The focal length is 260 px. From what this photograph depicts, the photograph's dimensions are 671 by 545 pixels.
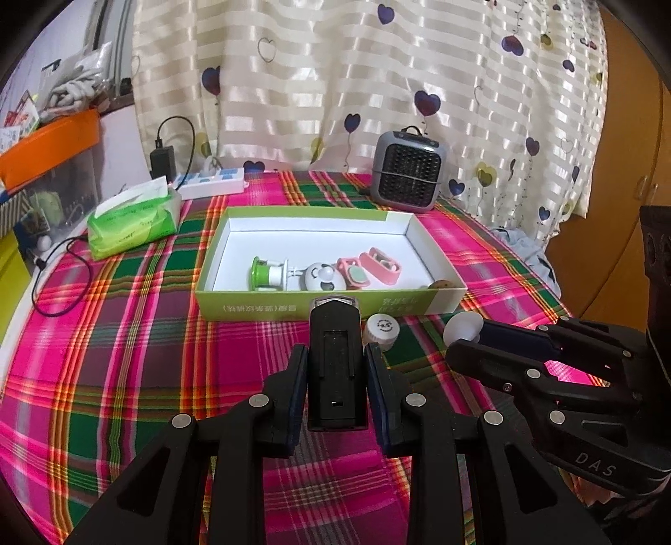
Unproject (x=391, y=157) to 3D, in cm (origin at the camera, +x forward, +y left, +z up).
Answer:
(36.9, -8.9, 20.2)

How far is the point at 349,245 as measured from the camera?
1.022ft

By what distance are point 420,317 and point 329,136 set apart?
413mm

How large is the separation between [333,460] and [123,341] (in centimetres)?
19.7

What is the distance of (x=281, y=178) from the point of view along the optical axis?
0.479 m

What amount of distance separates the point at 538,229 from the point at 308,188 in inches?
31.42

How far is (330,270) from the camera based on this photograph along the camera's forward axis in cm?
23.3

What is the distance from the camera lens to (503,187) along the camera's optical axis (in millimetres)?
627

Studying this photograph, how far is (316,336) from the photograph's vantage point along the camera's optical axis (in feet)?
0.381

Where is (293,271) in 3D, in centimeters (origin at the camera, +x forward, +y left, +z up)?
(25.5, 4.2, 1.4)

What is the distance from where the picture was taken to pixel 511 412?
16.3cm

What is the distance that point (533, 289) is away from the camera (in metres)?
0.303

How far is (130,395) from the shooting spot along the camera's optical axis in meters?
0.135

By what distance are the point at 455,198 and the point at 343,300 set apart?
2.057ft

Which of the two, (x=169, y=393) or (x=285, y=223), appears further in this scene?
(x=285, y=223)

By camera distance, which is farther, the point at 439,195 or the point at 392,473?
the point at 439,195

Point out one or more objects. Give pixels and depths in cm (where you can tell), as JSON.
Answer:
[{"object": "green-and-white reel", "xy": [269, 275], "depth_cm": 21.7}, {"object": "green tissue pack", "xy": [134, 222], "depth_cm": 24.8}, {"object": "power strip", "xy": [210, 182], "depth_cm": 37.5}, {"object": "black cable", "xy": [88, 273]}, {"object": "white bottle cap", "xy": [382, 329], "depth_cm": 19.7}, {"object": "panda toy", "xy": [323, 277], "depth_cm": 22.7}]

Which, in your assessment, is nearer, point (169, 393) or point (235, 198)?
point (169, 393)
